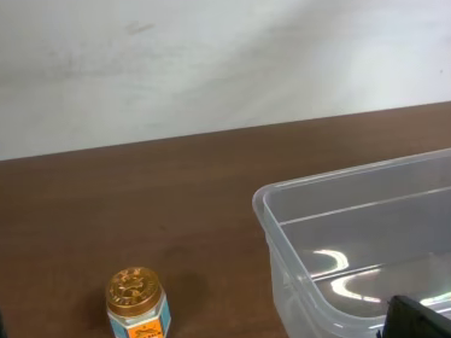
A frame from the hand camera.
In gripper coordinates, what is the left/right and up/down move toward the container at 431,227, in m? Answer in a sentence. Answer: Move the gripper 0.195 metres to the right and 0.105 metres down.
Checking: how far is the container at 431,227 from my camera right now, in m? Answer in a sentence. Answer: The distance from the camera to the container at 431,227 is 0.323 metres.
